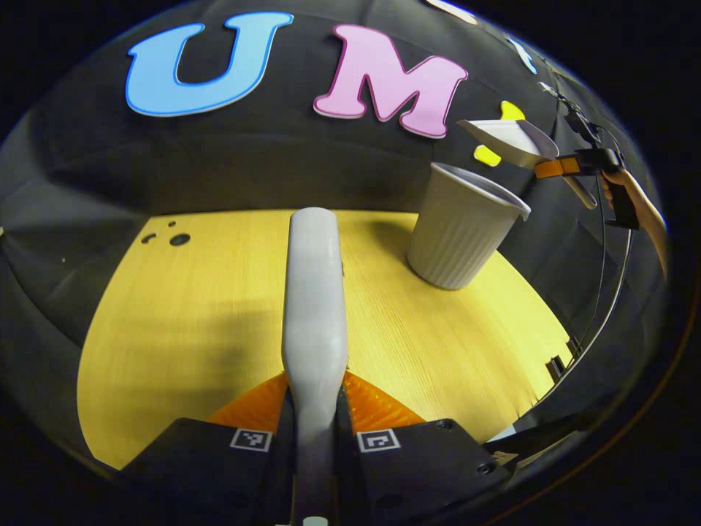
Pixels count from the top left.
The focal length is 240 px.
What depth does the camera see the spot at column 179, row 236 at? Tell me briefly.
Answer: About 0.416m from the camera.
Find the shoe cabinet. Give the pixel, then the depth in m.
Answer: I can't see the shoe cabinet here.
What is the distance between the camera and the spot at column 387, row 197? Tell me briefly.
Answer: 0.675m from the camera.
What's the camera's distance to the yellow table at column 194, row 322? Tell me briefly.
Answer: Somewhere near 0.276m.
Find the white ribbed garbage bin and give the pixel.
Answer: column 461, row 228
